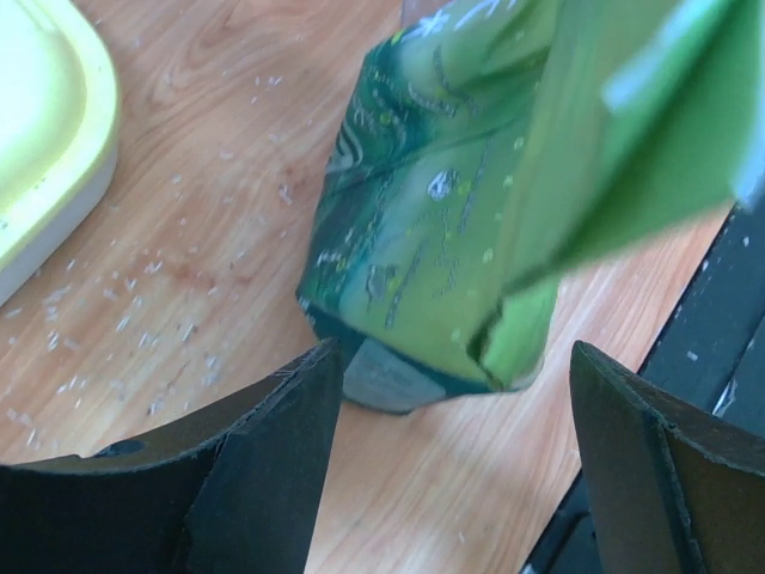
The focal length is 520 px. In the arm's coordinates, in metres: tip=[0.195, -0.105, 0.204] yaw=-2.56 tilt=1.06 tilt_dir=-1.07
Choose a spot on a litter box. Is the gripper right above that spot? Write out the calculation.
Litter box: pixel (30, 77)
Where the gripper would land: (408, 366)
Offset right in the image: about -0.180 m
Offset up in the image: about 0.123 m
Image right, in the arm's axes = (cos(yaw), sin(yaw)) = (cos(-2.56), sin(-2.56)) = (-0.836, -0.549)
Image up, in the arm's axes = (-sin(yaw), cos(yaw)) = (0.549, -0.836)
Move = offset right * image right + offset up * image up = -0.180 * (-0.836, -0.549) + 0.123 * (0.549, -0.836) = (0.218, -0.004) m
Goal = tip + move = (0.195, -0.105) + (0.218, -0.004) = (0.413, -0.109) m
Distance to move = sqrt(0.218^2 + (-0.004)^2) = 0.218 m
Lined up (within 0.02 m)? 0.218 >= 0.02, so no
